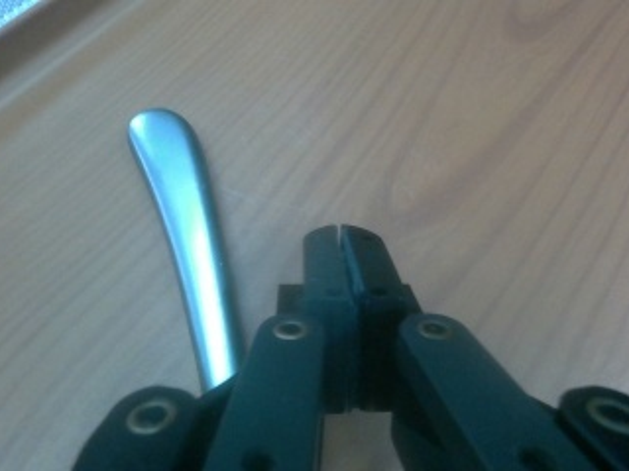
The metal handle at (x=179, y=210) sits 0.116 meters from the camera.
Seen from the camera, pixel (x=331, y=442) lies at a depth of 0.099 meters.
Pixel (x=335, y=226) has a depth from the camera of 0.122 meters.
